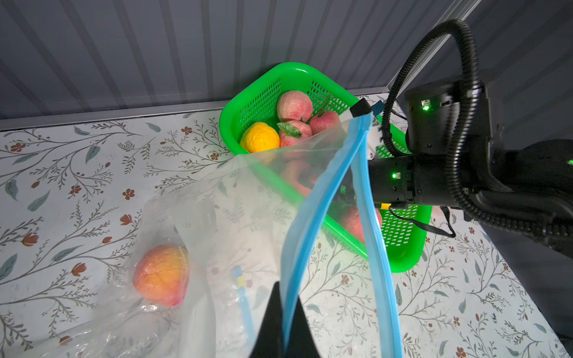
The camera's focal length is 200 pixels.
(1) The bagged peach is how far from the camera? No need to be exact.
Solution: about 26 centimetres
(2) Give your best guess for how wide the bagged peach is. No need to be exact.
Solution: about 7 centimetres
